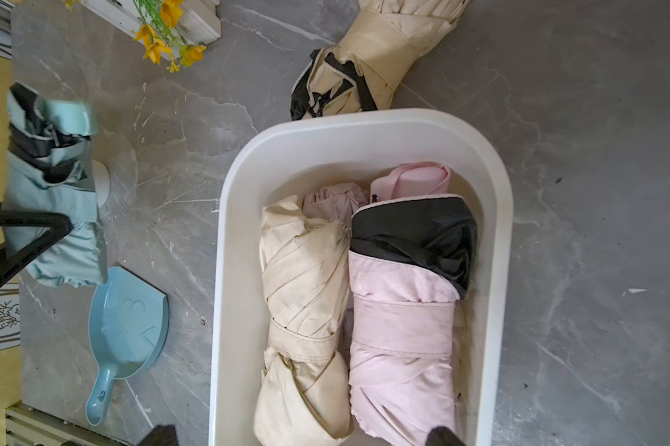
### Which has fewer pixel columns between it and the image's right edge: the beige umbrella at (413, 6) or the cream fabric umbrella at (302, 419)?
the beige umbrella

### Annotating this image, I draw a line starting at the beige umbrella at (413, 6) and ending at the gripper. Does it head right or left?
left

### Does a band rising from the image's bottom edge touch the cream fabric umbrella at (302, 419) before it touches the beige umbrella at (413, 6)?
yes

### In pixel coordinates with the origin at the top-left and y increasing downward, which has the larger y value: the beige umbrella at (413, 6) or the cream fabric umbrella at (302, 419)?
the cream fabric umbrella

